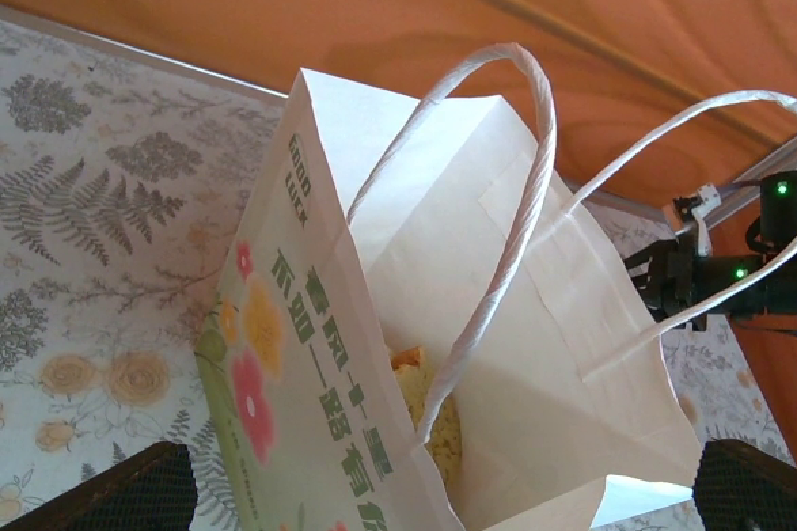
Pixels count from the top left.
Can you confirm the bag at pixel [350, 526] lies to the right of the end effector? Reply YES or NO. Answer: NO
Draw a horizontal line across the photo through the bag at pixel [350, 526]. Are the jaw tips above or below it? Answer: Above
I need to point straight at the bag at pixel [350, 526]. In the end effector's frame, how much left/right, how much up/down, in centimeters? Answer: Left by 3.7 centimeters, then down by 11.4 centimeters
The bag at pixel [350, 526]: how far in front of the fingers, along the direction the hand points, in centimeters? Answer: About 7.9 centimeters
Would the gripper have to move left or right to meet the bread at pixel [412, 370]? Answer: Left
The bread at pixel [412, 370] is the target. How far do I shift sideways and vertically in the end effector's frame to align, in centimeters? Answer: Left by 1.7 centimeters, then down by 11.1 centimeters
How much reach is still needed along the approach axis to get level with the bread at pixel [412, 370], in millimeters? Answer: About 184 millimeters
